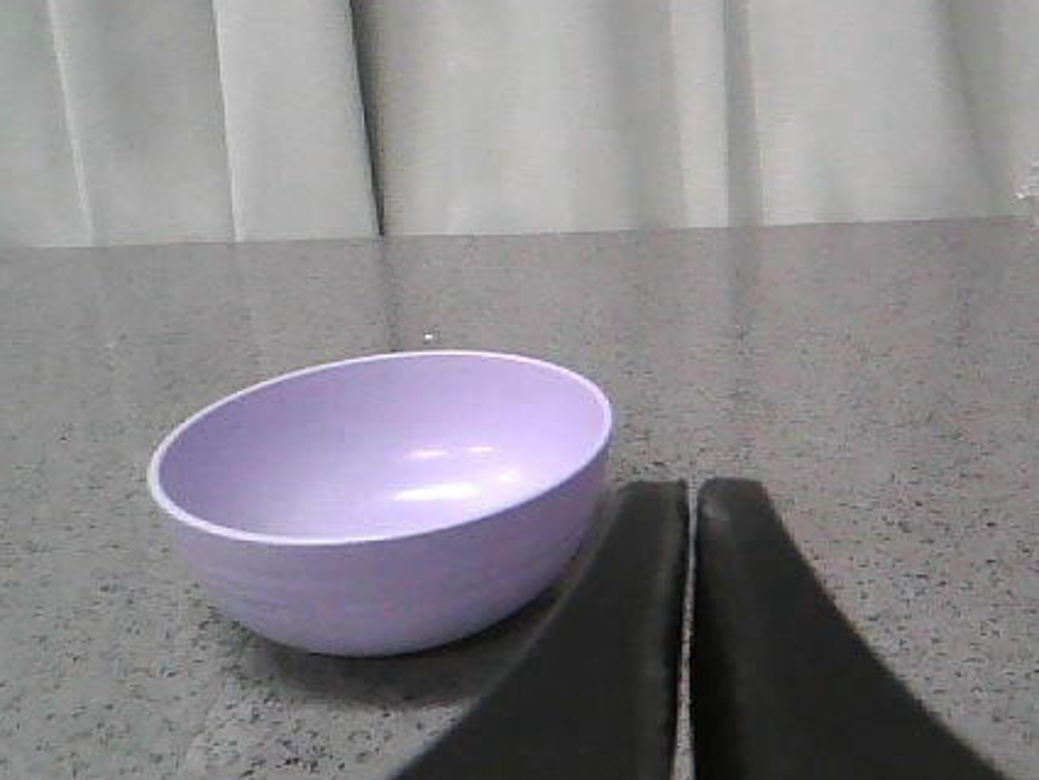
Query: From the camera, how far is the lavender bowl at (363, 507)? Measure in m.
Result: 0.400
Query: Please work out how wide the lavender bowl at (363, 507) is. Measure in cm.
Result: 11.3
